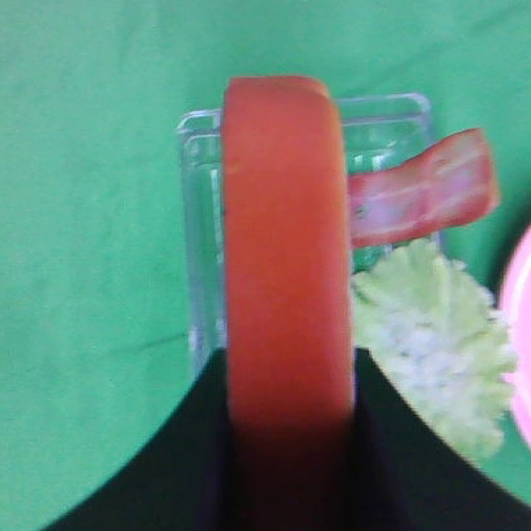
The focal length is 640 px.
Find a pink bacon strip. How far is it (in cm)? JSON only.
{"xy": [446, 187], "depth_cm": 32.2}
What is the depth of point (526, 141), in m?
0.397
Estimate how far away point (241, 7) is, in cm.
38.4
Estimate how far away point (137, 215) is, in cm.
36.4
